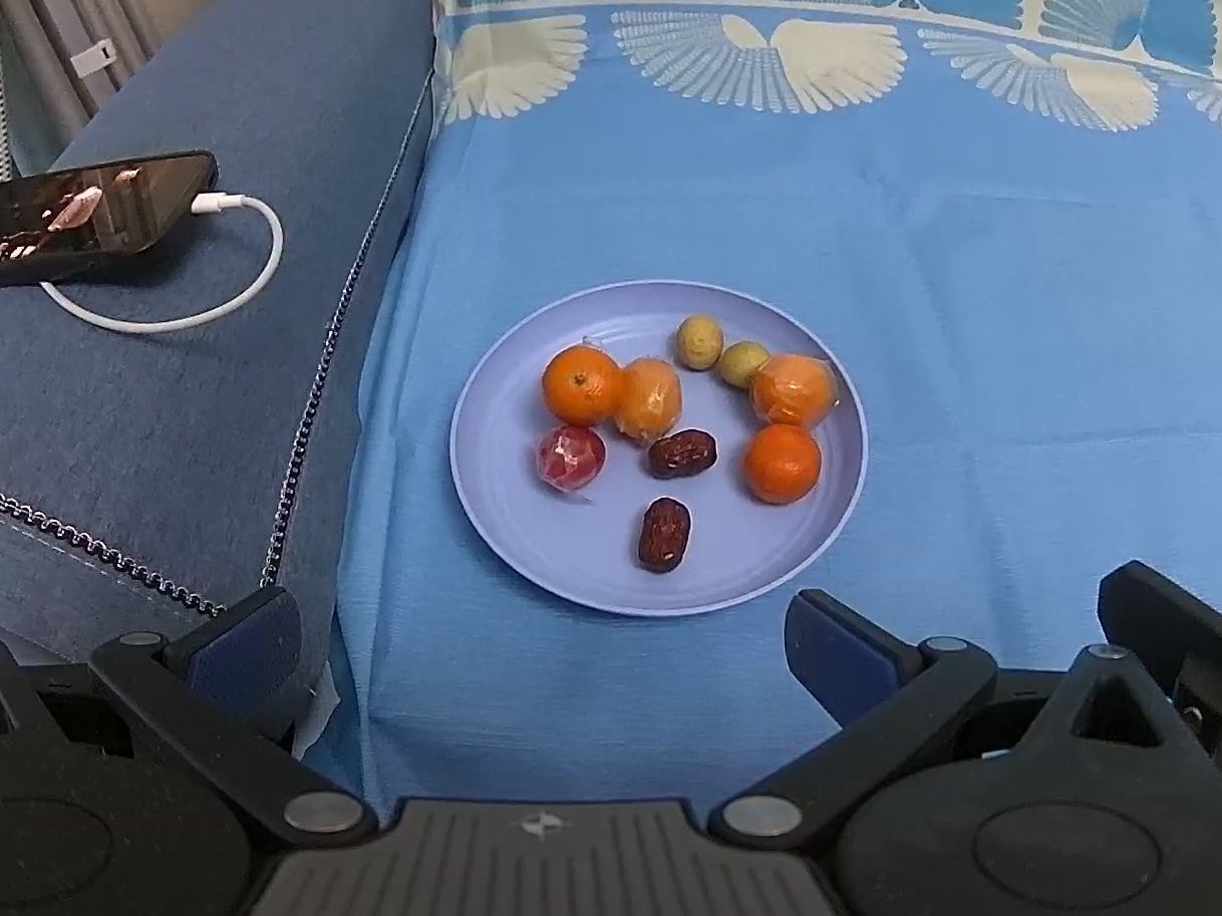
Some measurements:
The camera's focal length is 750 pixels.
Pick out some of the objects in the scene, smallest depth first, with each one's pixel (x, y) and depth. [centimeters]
- brown dried date: [664, 534]; 32.4 cm
- purple plate: [581, 551]; 34.1 cm
- orange wrapped fruit: [798, 390]; 34.6 cm
- red wrapped fruit: [568, 458]; 34.8 cm
- brown dried date: [687, 452]; 35.0 cm
- orange wrapped fruit: [650, 400]; 35.8 cm

